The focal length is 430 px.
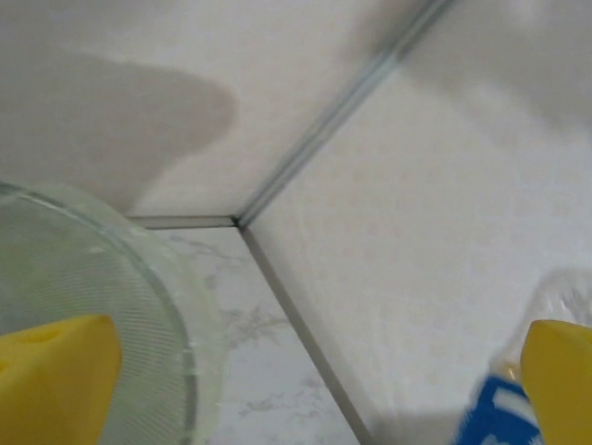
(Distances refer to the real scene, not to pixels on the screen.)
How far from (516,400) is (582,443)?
13.4 cm

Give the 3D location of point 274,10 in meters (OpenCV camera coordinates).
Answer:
(-0.027, -0.276, 0.554)

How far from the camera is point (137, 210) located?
0.776 meters

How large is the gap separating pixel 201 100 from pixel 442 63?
0.402 meters

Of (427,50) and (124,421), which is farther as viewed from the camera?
(427,50)

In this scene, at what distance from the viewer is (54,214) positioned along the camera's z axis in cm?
32.0

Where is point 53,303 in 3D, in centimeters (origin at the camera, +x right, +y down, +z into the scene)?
(-20.0, 6.7, 36.8)

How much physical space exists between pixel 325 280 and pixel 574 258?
43.7 cm

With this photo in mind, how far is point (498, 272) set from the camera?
0.665 metres

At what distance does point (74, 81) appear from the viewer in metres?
0.496

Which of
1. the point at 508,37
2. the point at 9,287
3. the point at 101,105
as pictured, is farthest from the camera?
the point at 508,37

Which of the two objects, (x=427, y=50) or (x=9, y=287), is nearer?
(x=9, y=287)

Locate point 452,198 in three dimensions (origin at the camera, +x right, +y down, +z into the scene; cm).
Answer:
(25.9, -4.0, 70.7)

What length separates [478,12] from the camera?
667mm

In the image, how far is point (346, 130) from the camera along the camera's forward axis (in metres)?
0.828

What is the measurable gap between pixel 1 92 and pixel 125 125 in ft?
0.495

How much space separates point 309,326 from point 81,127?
0.557 m

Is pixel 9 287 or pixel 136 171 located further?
pixel 136 171

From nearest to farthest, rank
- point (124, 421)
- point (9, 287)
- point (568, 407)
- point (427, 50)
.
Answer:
point (568, 407) → point (124, 421) → point (9, 287) → point (427, 50)

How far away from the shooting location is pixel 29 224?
320 millimetres

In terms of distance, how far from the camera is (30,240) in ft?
1.081

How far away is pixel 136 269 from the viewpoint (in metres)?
0.328

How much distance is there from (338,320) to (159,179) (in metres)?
0.423
